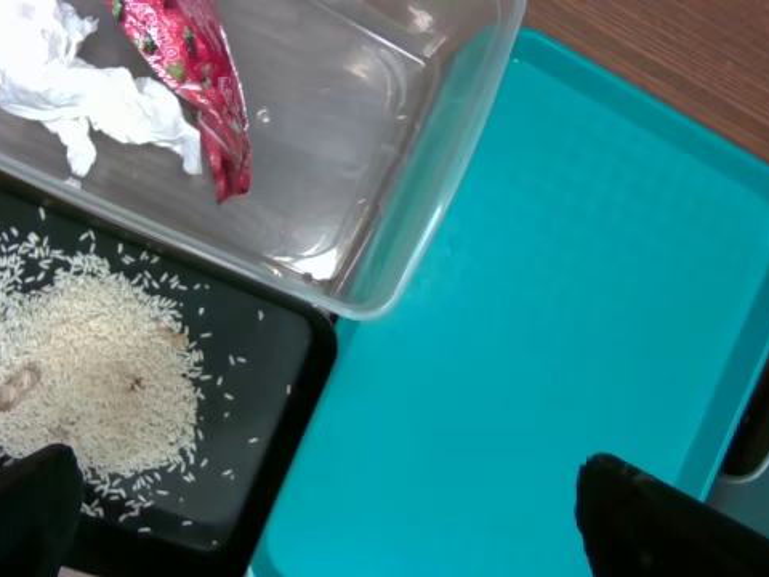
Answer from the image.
Ignoring left-right and up-down, how far ahead of the fingers along the gripper's axis is the red wrapper?
Answer: 0.245 meters
Tell me the distance from the viewpoint to the white tissue.
Answer: 0.277 meters
Should the hand be moved left or right to match up with the white tissue?
Answer: left
